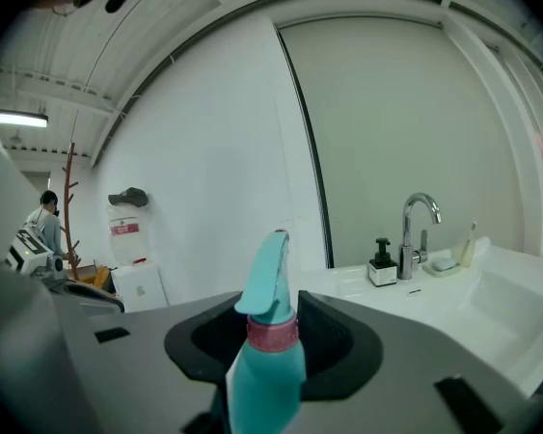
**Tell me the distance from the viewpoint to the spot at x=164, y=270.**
0.825 m or so.

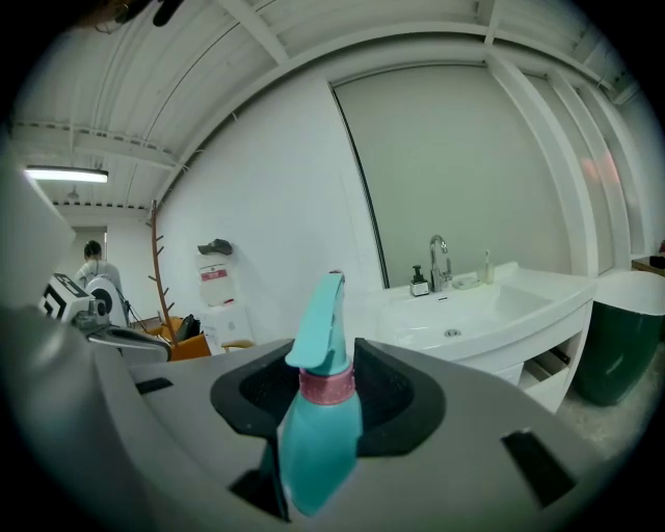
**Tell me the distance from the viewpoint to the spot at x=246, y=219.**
1.103 m or so.

